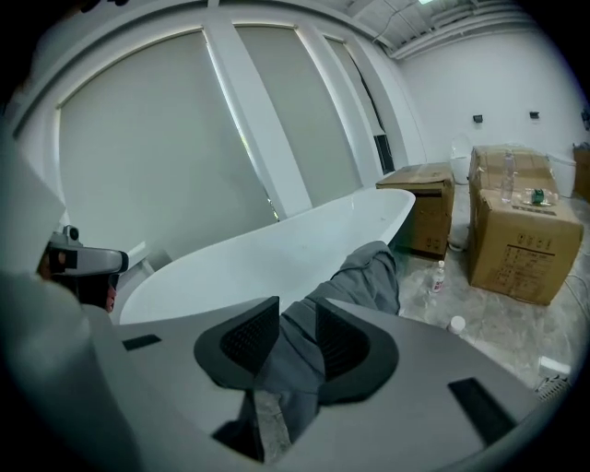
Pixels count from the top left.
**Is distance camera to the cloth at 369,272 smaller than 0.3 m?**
Yes

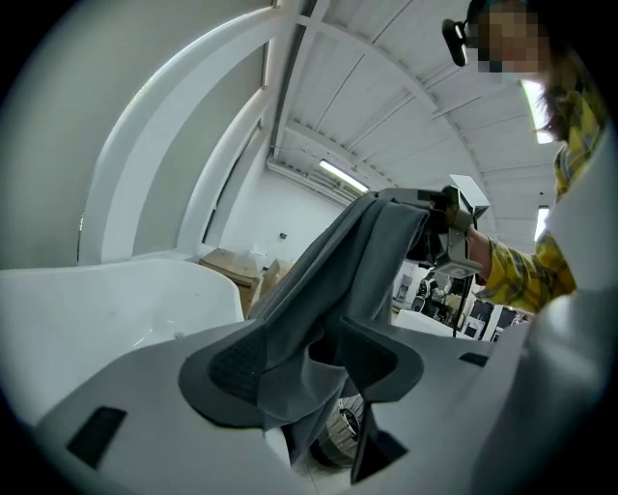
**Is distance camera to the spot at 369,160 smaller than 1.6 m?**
No

